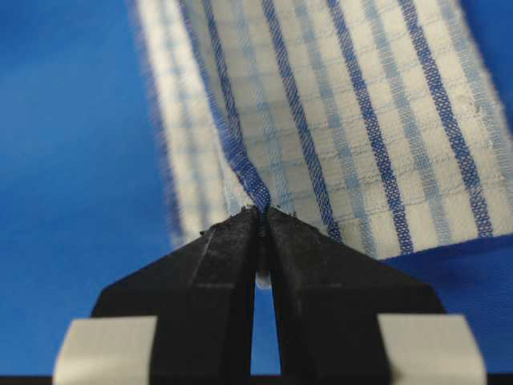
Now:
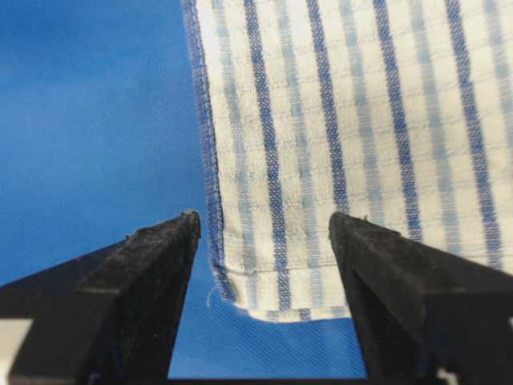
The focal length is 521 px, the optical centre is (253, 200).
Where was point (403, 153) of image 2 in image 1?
[365, 96]
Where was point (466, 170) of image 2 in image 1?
[428, 108]
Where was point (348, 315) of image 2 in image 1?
hidden
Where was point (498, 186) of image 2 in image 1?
[460, 121]
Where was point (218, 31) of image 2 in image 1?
out of view
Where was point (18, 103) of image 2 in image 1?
out of view
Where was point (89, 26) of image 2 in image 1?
out of view
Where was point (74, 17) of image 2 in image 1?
out of view
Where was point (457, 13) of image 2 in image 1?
out of view
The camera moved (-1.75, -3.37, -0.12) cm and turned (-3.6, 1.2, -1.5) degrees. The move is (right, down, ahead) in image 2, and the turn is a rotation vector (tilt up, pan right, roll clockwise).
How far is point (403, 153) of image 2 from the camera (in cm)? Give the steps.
Same point in image 1: (365, 96)
Lens distortion: small
Corrected for the turn = (365, 96) rotated by (3.6, -1.2, 1.5) degrees = (358, 65)
Parallax in y = 65 - 153 = -88 px
Pixels from centre = 65 - 200 = -135 px
Depth = (focal length · move down - pixels from centre · move ahead) / parallax = (521 · (-3.37) - (-135) · (-0.12)) / (-88) = (-1755.77 - 16.2) / (-88) = -1771.97 / (-88) = 20.1 cm
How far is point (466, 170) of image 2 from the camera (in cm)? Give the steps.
Same point in image 1: (428, 108)
Lens distortion: small
Corrected for the turn = (428, 108) rotated by (3.6, -1.2, 1.5) degrees = (421, 79)
Parallax in y = 79 - 170 = -91 px
Pixels from centre = 79 - 200 = -121 px
Depth = (focal length · move down - pixels from centre · move ahead) / parallax = (521 · (-3.37) - (-121) · (-0.12)) / (-91) = (-1755.77 - 14.52) / (-91) = -1770.29 / (-91) = 19.5 cm
